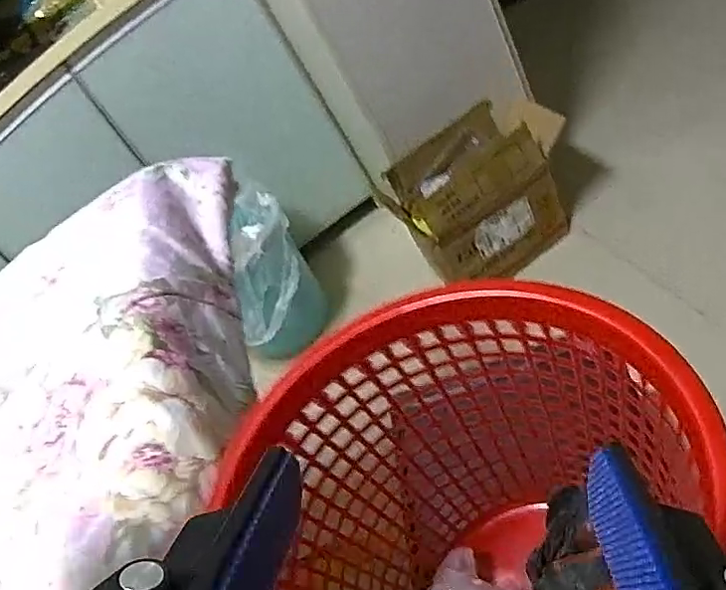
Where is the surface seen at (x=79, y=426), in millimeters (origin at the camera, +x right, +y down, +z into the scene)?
(-156, 69, 302)

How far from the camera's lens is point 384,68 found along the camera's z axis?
1.012 metres

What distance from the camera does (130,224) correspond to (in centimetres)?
44.4

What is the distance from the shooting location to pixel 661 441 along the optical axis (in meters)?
0.213

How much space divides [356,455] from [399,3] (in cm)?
86.9

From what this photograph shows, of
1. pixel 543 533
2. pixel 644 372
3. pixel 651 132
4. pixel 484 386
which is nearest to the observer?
pixel 644 372

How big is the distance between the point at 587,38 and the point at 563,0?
33.1cm

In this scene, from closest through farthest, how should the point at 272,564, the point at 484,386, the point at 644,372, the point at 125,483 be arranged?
the point at 272,564 → the point at 644,372 → the point at 125,483 → the point at 484,386

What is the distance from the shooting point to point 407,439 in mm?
307

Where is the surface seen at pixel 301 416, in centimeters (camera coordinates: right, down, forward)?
(-2.8, 5.4, 27.3)

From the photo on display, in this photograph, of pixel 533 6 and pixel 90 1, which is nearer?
pixel 90 1

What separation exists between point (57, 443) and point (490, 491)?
25.2 centimetres

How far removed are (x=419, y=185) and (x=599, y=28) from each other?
97.6 cm

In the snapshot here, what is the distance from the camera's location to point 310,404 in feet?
0.924

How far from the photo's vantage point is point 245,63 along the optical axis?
3.836ft

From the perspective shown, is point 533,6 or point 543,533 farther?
point 533,6

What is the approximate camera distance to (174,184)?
51.3cm

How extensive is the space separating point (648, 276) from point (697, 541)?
1041mm

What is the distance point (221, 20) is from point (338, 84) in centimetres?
28.9

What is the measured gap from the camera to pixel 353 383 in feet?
0.931

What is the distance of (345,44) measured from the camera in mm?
961

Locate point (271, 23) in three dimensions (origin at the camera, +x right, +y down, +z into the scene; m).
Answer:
(-0.198, -0.545, 1.145)

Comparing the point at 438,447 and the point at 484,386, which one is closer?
the point at 484,386
